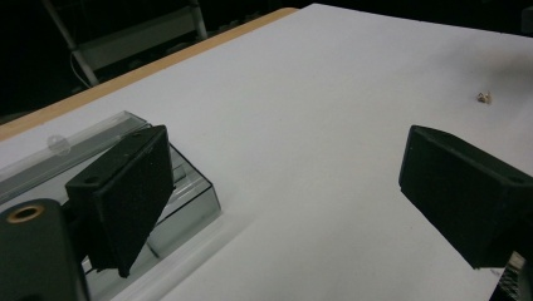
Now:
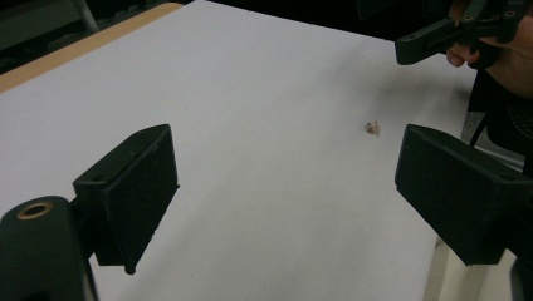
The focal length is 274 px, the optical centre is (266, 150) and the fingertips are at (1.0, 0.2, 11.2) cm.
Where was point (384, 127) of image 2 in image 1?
[496, 99]
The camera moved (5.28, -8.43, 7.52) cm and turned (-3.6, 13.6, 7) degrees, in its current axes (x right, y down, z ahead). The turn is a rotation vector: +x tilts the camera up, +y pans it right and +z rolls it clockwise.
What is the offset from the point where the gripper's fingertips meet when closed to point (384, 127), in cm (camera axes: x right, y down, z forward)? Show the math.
Match in image 1: (496, 99)
Lens distortion: small
With the camera's turn undone = (496, 99) rotated by (3.6, -13.6, -7) degrees = (397, 69)
Parallax in y = 69 - 127 = -58 px
Pixels from centre = 69 - 150 = -81 px
Depth = (focal length · move down - pixels from centre · move ahead) / parallax = (274 · (-8.43) - (-81) · 7.52) / (-58) = (-2309.82 - (-609.12)) / (-58) = -1700.7 / (-58) = 29.3 cm
Right of the camera = (x - centre x) · depth / focal length = (384 - 266) · 29.3 / 274 = 12.6 cm
Down from the camera = (y - centre y) · depth / focal length = (127 - 150) · 29.3 / 274 = -2.5 cm
From the fingertips = (right, down, depth) - fingertips = (12.6, -2.5, 29.3) - (1.0, 0.2, 11.2) = (11.6, -2.7, 18.1) cm
Between the fingers? no
